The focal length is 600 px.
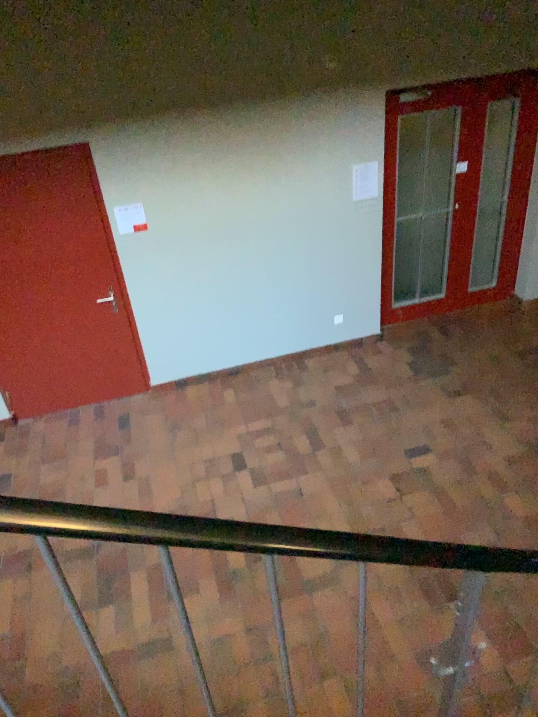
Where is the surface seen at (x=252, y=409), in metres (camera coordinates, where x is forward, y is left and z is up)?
(4.99, 0.13, -0.49)

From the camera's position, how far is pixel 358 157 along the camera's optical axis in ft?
15.3

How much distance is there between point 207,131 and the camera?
4273 mm

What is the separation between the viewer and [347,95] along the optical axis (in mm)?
4430

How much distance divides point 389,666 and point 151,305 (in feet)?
10.3

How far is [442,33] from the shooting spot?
4148 mm

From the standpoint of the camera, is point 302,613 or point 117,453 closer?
point 302,613

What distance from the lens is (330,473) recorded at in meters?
4.28

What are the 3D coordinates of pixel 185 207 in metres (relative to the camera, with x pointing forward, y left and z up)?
(4.53, 0.63, 1.09)

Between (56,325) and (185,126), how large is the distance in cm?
187

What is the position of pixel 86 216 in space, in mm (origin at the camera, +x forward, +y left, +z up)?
(4379, 1327, 992)

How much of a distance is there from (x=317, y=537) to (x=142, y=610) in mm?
2997

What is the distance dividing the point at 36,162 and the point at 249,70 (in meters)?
1.60

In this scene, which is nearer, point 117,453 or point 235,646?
point 235,646

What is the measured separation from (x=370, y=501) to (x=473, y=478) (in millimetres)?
737

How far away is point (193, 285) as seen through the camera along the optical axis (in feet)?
16.0

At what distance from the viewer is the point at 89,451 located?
473 cm

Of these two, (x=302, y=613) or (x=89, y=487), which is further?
(x=89, y=487)

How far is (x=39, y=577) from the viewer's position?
384 cm

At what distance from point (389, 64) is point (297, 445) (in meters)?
2.94

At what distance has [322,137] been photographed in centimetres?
452

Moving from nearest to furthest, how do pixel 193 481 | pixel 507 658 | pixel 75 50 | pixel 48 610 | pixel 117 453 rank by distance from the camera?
pixel 507 658 < pixel 48 610 < pixel 75 50 < pixel 193 481 < pixel 117 453

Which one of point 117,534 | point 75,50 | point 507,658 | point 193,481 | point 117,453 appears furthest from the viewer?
point 117,453
